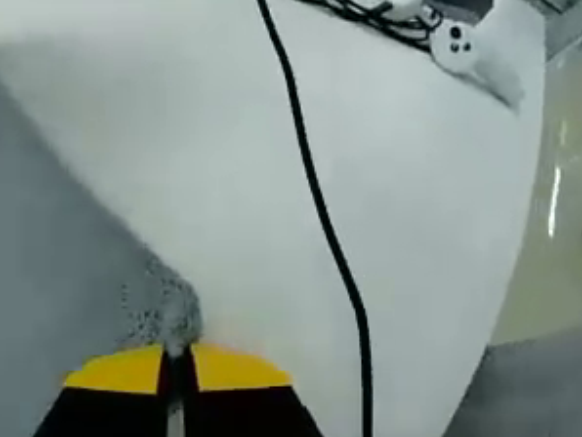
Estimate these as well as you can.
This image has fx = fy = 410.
> Need depth of the spot at pixel <446, 92> from the camera. (in meters)
0.410 m
> Quick one: depth of the spot at pixel <407, 125> (meters)?
0.338 m
> is the spot at pixel <391, 190> further away than 0.5 m from cam
no
> For the log: distance between the spot at pixel <225, 100> and the spot at pixel <237, 110> (meters)?
0.012 m
> Compare the depth of the spot at pixel <225, 100> and the spot at pixel <336, 268>; which is closer to the camera?
the spot at pixel <336, 268>
> What distance separates the spot at pixel <485, 278> from the camera (meters)?
0.260 m
> Report the depth value at the spot at pixel <237, 110>. (in meters)
0.276 m
